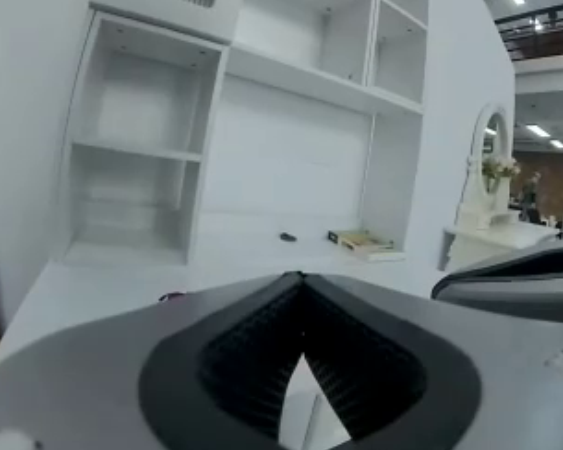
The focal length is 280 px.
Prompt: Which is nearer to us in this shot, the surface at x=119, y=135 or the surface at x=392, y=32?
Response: surface at x=119, y=135

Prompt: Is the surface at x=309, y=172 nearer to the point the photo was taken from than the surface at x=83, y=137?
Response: nope

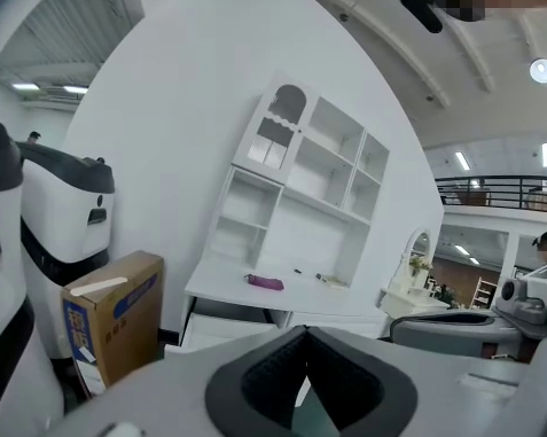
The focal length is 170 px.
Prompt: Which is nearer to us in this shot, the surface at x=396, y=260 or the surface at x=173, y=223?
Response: surface at x=173, y=223

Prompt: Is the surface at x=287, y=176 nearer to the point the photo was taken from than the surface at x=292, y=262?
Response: yep

